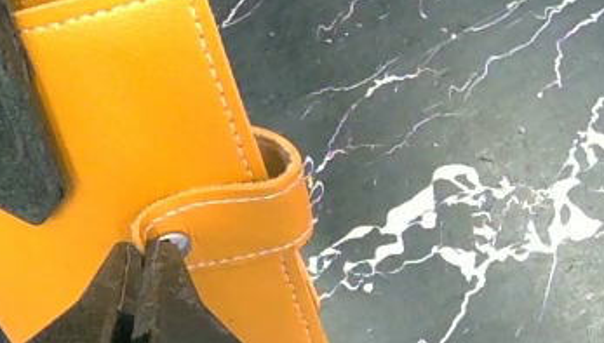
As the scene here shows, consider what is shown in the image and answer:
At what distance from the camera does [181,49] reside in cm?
12.6

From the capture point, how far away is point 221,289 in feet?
0.506

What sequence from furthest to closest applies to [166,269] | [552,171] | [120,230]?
[552,171] → [120,230] → [166,269]

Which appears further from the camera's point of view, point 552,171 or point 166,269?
point 552,171

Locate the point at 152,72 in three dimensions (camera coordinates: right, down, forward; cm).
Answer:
(-2.6, -1.7, 12.8)

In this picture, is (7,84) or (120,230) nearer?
(7,84)

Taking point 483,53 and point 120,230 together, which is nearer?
point 120,230

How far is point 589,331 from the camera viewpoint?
361 millimetres

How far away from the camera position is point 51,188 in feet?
0.449

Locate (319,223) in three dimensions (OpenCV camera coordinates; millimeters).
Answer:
(7, 26, 382)

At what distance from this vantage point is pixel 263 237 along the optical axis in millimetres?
147

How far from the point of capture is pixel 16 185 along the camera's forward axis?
136 mm

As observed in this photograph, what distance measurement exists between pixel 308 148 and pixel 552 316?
0.135 meters

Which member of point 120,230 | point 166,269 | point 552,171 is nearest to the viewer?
point 166,269

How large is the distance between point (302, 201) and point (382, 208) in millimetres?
233

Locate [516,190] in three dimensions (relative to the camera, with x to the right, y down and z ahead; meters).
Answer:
(0.097, 0.009, 0.369)

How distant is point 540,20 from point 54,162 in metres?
0.291

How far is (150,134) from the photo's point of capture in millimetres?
135

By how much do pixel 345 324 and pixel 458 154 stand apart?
9.8cm

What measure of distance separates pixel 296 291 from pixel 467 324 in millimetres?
228

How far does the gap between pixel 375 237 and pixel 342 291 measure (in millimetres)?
31

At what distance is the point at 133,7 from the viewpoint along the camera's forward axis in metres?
0.121

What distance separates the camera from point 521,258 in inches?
14.44
